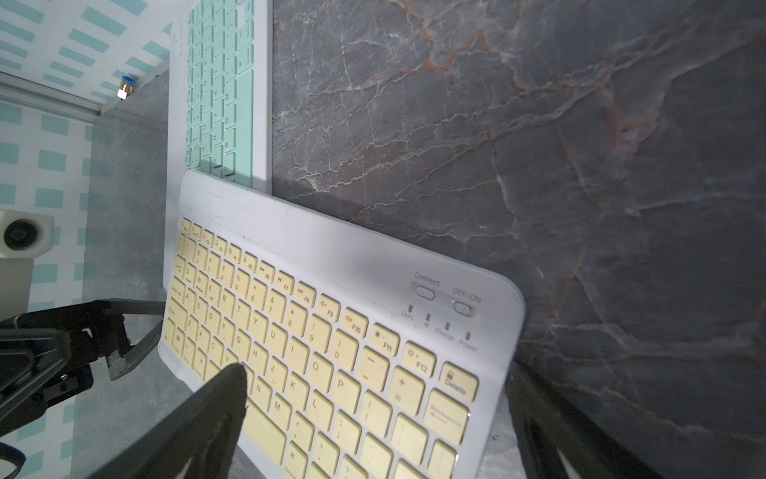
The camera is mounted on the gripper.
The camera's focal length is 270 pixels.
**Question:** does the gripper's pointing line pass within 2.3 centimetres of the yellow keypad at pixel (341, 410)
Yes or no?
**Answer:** No

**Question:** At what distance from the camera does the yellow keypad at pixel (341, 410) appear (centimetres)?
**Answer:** 14.0

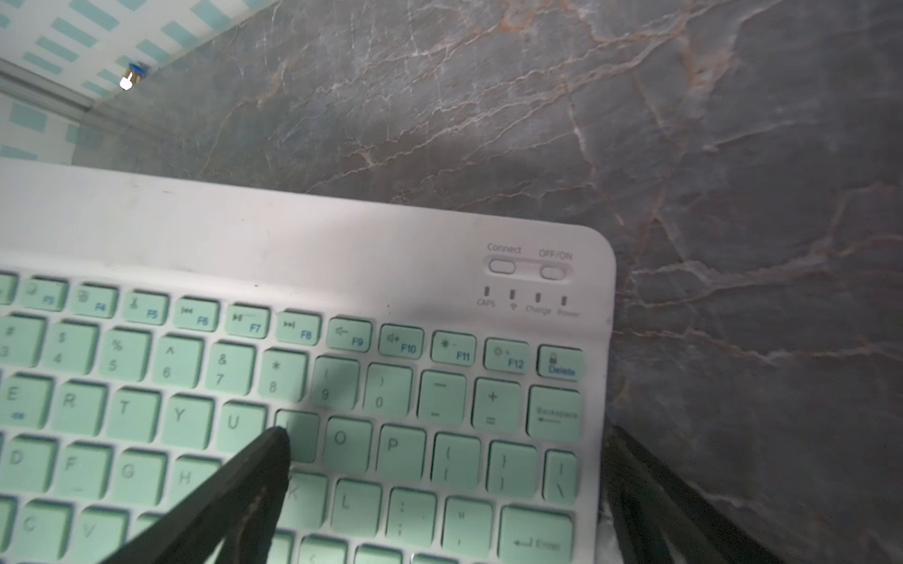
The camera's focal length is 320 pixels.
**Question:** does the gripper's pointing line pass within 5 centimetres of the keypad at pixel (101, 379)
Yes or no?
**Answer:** No

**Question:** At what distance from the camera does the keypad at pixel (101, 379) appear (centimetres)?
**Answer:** 10.6

